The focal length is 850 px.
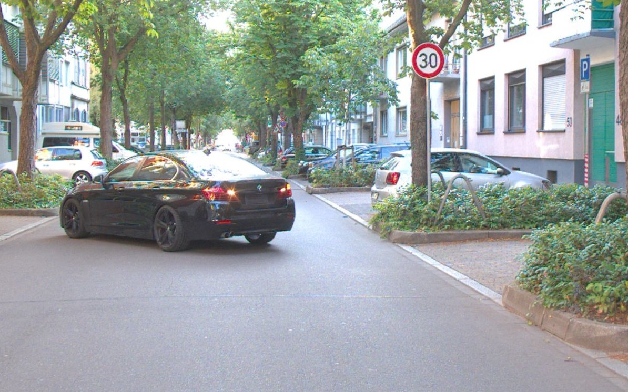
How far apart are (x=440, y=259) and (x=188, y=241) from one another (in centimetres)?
362

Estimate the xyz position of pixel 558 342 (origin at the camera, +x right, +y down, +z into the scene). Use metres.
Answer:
(2.01, 1.15, 7.00)

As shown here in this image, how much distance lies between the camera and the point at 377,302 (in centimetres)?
856

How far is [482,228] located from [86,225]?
21.8ft

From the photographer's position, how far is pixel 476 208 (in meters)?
14.7

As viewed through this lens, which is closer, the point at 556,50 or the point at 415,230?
the point at 415,230

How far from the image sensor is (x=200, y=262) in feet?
36.9

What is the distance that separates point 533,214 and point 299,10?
83.6ft

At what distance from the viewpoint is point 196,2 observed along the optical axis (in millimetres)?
36249

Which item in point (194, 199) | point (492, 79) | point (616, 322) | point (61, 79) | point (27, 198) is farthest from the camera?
point (61, 79)

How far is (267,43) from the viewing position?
40.1m

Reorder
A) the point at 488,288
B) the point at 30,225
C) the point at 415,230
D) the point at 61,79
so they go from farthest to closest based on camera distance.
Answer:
the point at 61,79 → the point at 30,225 → the point at 415,230 → the point at 488,288

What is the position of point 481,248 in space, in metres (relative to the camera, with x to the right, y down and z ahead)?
(2.54, 0.76, 12.87)

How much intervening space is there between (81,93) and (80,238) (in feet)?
159

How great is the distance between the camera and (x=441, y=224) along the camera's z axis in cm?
1422

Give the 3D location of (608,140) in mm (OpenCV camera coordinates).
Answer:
(7578, -1364, 21552)

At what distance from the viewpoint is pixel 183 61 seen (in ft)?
144

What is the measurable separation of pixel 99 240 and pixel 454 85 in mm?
23938

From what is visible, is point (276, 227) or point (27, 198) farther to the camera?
point (27, 198)

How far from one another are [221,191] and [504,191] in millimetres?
6430

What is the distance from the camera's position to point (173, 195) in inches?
492

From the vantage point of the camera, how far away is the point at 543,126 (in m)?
25.7

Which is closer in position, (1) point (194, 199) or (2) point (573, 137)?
(1) point (194, 199)
